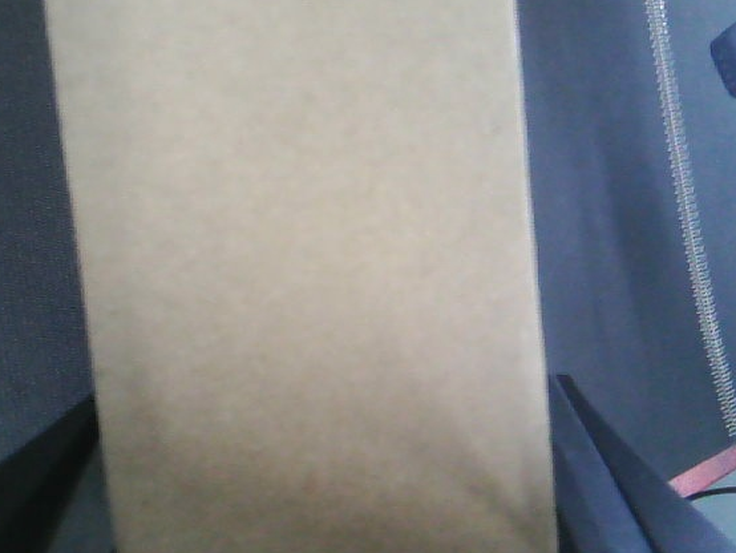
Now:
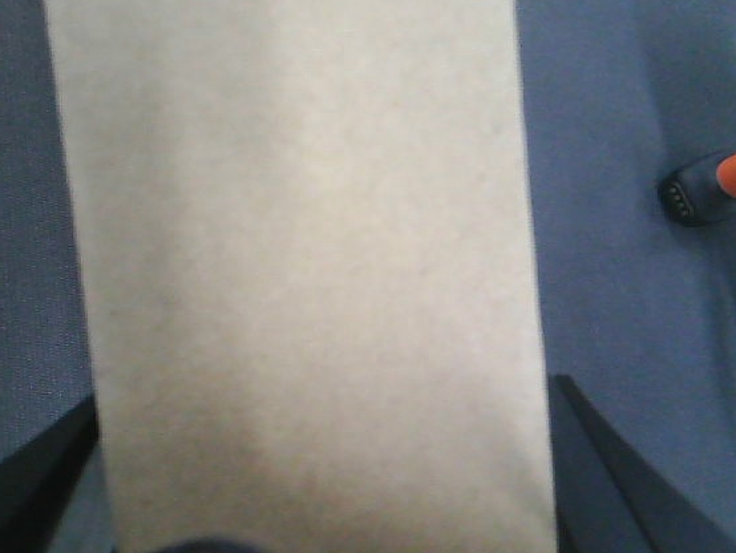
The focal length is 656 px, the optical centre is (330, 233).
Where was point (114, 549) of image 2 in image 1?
on the gripper
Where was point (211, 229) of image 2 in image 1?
moved
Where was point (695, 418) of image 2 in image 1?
[561, 324]
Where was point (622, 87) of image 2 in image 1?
out of view
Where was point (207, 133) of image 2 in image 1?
moved
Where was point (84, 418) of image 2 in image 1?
on the gripper
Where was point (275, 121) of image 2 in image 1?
moved
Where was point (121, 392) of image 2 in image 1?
moved
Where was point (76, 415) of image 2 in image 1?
on the gripper
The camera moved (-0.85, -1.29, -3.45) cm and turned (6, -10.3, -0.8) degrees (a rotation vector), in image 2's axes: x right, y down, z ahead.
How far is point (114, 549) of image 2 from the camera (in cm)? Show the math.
In image 1: it moves with the camera, so can't triangulate
Estimated depth ≈ 8.0 cm
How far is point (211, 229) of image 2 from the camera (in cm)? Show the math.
In image 1: it moved, so can't triangulate
Estimated depth ≈ 7.6 cm
